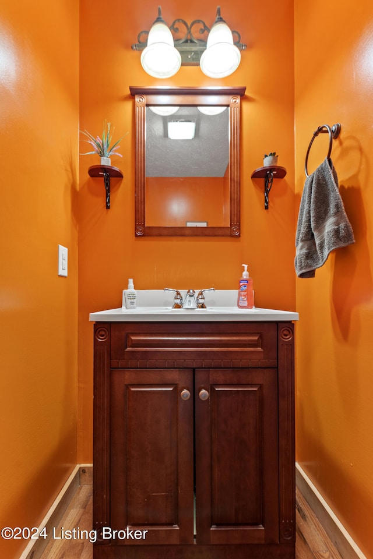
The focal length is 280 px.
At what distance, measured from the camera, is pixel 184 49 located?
145cm

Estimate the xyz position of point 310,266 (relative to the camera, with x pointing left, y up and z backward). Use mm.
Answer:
(-489, 49, -1109)

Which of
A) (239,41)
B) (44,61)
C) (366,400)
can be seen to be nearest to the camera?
(366,400)

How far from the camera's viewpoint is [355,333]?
3.32ft

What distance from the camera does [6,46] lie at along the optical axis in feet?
2.89

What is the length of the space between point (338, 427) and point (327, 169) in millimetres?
993

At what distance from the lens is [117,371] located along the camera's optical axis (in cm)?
98

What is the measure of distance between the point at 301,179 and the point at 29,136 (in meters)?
1.23

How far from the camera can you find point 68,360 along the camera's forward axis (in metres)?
1.36

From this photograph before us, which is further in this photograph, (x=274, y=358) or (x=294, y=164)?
(x=294, y=164)

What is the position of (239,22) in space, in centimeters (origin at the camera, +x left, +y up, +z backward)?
(-28, 135, -148)

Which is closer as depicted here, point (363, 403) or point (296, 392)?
point (363, 403)

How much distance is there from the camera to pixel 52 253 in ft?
3.89

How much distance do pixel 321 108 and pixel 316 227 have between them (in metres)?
0.60

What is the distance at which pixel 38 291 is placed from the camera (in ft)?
3.51

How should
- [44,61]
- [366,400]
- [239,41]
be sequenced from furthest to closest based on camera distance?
1. [239,41]
2. [44,61]
3. [366,400]

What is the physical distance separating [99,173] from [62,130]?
0.24m

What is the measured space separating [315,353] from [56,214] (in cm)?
132

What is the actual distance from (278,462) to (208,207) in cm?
114

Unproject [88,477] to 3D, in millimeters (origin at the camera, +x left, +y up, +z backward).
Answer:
(496, -1008, -1433)

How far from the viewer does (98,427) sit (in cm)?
96

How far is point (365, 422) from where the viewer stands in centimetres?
95

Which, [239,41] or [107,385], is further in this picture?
[239,41]
